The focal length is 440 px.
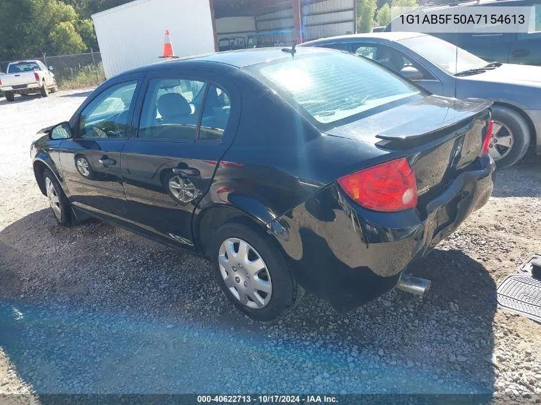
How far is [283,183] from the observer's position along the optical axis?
2.45 metres

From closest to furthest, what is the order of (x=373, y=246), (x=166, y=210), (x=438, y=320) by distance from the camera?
(x=373, y=246)
(x=438, y=320)
(x=166, y=210)

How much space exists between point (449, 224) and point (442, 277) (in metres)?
0.63

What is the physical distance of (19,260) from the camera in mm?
4273

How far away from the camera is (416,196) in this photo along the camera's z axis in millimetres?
2367

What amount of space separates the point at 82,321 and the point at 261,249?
1.53 metres

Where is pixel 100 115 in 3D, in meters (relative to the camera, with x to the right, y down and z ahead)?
(-1.53, -0.78, 3.93)

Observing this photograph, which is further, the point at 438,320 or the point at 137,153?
the point at 137,153

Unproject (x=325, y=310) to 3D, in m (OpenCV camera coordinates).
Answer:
(0.38, 0.74, 2.98)

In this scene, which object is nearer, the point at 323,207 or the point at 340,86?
the point at 323,207

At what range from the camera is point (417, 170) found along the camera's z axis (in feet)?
7.74

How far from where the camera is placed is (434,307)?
9.42 ft

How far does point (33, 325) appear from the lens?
125 inches

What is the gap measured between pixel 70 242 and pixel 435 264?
3.53 m

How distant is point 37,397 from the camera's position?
8.30 feet

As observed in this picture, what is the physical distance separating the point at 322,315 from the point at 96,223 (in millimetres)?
3063

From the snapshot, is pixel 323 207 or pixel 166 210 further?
pixel 166 210

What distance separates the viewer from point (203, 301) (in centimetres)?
323

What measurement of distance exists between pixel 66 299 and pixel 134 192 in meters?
1.01

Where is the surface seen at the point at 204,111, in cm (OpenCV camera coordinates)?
(-45, -62, 296)

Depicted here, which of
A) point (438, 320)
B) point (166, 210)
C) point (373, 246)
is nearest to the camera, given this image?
point (373, 246)

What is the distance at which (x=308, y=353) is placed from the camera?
2.62m

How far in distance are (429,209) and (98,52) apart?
101 feet
